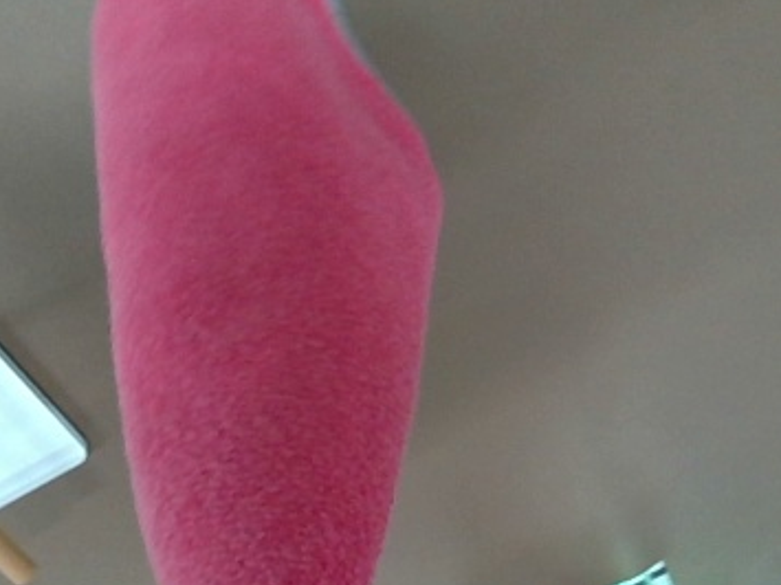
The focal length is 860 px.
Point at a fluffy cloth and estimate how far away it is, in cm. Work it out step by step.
Pixel: (267, 297)
Edges: (113, 337), (427, 313)
Apparent span = sqrt((427 - 113)^2 + (337 - 313)^2) = 315 px
Real span: about 6.1 cm
Depth = focal length * real span / apparent span = 860 * 6.1 / 315 = 16.7 cm
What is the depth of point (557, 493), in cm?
63.9
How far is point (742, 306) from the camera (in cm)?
57.8
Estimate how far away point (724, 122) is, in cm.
50.9
